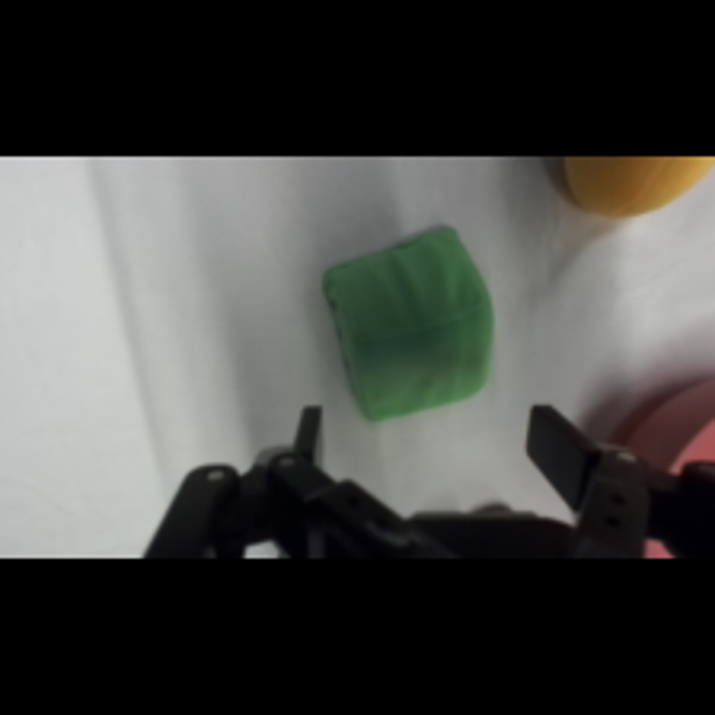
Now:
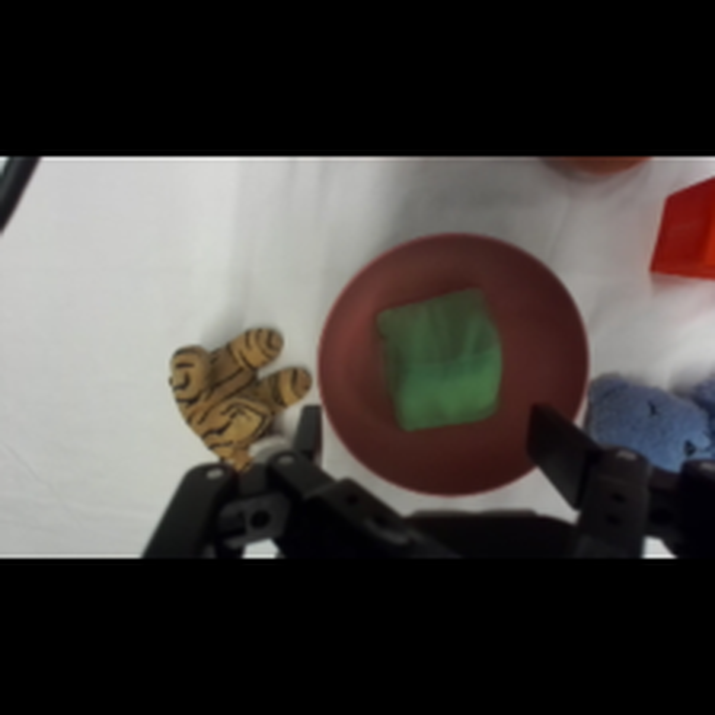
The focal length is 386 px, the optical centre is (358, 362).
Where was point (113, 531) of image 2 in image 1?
out of view
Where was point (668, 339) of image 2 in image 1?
out of view
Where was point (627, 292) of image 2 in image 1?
out of view
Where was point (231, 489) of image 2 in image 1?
on the gripper
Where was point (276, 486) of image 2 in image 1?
on the gripper
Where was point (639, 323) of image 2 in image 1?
out of view
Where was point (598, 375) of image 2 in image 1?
out of view
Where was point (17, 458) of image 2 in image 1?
out of view
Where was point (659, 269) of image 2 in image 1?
out of view
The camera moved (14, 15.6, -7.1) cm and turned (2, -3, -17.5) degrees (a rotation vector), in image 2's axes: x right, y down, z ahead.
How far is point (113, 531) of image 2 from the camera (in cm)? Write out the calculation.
In image 1: out of view, so can't triangulate
Estimated depth ≈ 35.4 cm
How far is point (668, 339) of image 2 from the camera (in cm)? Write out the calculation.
In image 1: out of view, so can't triangulate
Estimated depth ≈ 30.2 cm
